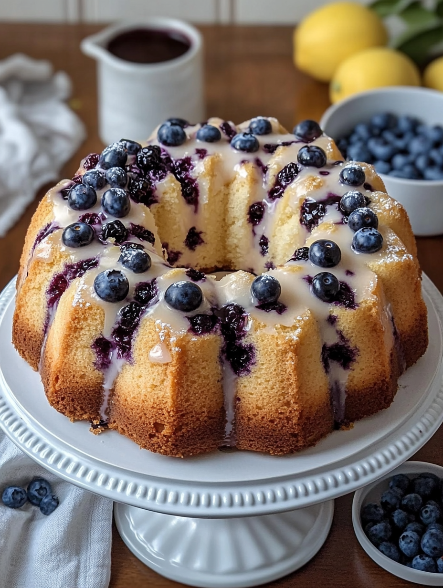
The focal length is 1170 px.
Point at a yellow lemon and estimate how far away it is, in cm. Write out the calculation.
Position in the image: (373, 71)
Opposite edges: (331, 82), (414, 63)
Size in pixels = sqrt((414 - 331)**2 + (82 - 63)**2) = 85 px
Physical size ~ 7.5 cm
Distance = focal length * physical size / size in pixels = 1170 * 7.5 / 85 = 103.2 cm
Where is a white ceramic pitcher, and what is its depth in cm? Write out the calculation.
Position in the image: (145, 83)
Opposite edges: (98, 108), (202, 54)
Size in pixels = sqrt((202 - 98)**2 + (108 - 54)**2) = 117 px
Physical size ~ 9.7 cm
Distance = focal length * physical size / size in pixels = 1170 * 9.7 / 117 = 97.0 cm
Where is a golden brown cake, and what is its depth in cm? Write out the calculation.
Position in the image: (237, 326)
Opposite edges: (19, 293), (419, 284)
Size in pixels = sqrt((419 - 19)**2 + (293 - 284)**2) = 400 px
Physical size ~ 22.4 cm
Distance = focal length * physical size / size in pixels = 1170 * 22.4 / 400 = 65.5 cm
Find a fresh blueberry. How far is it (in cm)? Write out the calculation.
Position in the image: (184, 296)
Opposite edges: (164, 294), (202, 298)
Size in pixels = sqrt((202 - 164)**2 + (298 - 294)**2) = 38 px
Physical size ~ 2.0 cm
Distance = focal length * physical size / size in pixels = 1170 * 2.0 / 38 = 61.6 cm
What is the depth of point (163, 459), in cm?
63.4
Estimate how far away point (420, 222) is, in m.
0.908
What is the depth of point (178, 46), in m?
0.992
